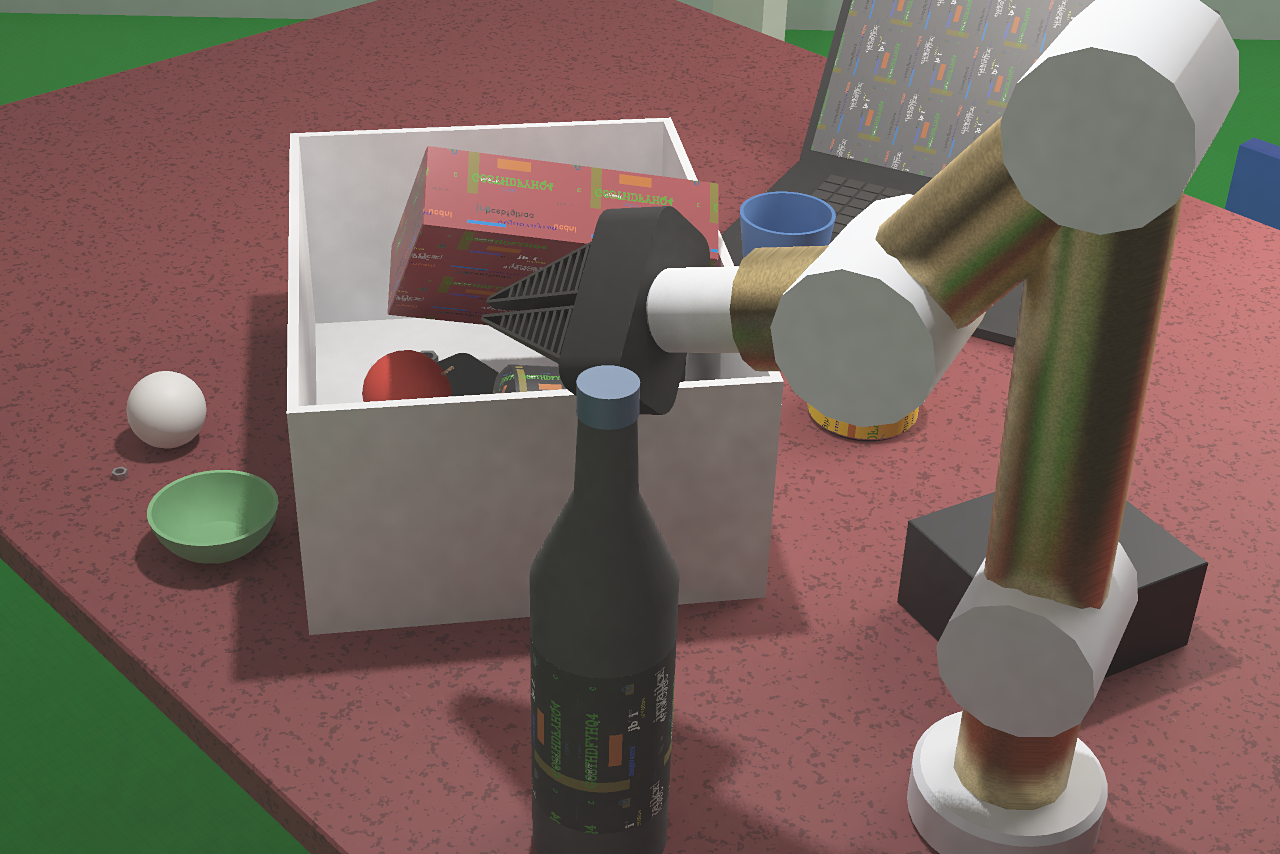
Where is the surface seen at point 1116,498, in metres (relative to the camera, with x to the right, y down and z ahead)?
(0.234, 0.035, 0.861)

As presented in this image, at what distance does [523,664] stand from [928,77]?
0.824 metres

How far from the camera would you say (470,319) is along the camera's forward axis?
1.312 metres

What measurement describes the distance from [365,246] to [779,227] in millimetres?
345

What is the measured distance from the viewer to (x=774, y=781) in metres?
1.029

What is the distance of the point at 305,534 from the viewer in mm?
1083

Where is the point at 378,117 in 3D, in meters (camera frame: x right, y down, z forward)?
(-0.269, -0.318, 1.806)

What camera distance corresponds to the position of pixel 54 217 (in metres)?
1.602

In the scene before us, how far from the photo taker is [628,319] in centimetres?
91.1

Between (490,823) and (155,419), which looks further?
(155,419)

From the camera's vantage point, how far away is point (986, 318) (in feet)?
4.814

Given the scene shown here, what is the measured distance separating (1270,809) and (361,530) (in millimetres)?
566

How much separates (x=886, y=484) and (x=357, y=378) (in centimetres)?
42.1

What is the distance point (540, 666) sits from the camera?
2.936ft

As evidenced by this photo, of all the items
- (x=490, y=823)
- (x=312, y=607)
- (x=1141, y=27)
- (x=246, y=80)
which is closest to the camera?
(x=1141, y=27)

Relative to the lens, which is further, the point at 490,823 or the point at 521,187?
the point at 521,187

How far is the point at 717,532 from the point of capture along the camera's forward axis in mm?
1134
